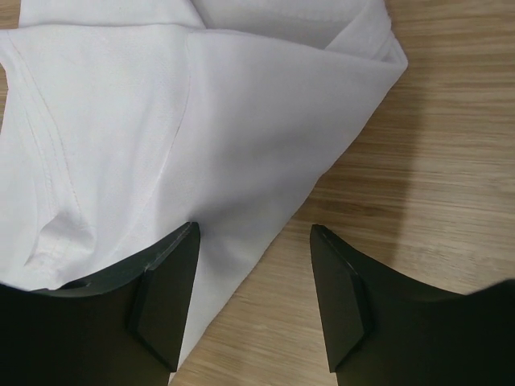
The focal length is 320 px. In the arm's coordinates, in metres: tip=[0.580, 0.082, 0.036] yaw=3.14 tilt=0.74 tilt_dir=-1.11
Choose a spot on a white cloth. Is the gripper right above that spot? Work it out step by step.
White cloth: at (153, 121)
Where the gripper would land: (256, 227)
Offset right in the picture ≈ -0.048 m
Offset up in the picture ≈ 0.050 m
Picture right, in the arm's axes = (cos(yaw), sin(yaw)) = (cos(3.14), sin(3.14)) = (-1.000, 0.002)
Picture up, in the arm's axes = (-sin(yaw), cos(yaw)) = (-0.002, -1.000)
Move = offset right · picture right + offset up · picture up = -0.048 · (-1.000, 0.002) + 0.050 · (-0.002, -1.000) = (0.048, -0.050) m
Target = tip + move = (0.580, 0.082) + (0.048, -0.050) = (0.628, 0.032) m
Length of the move = √(0.048² + (-0.050)²) = 0.069 m
Lined up (within 0.02 m)? 0.069 ≥ 0.02, so no
